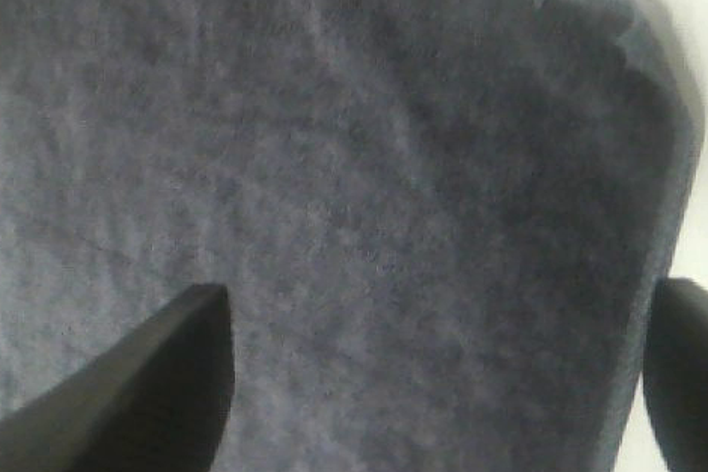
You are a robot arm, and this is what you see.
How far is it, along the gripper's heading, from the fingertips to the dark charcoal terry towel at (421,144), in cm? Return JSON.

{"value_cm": 12.2}

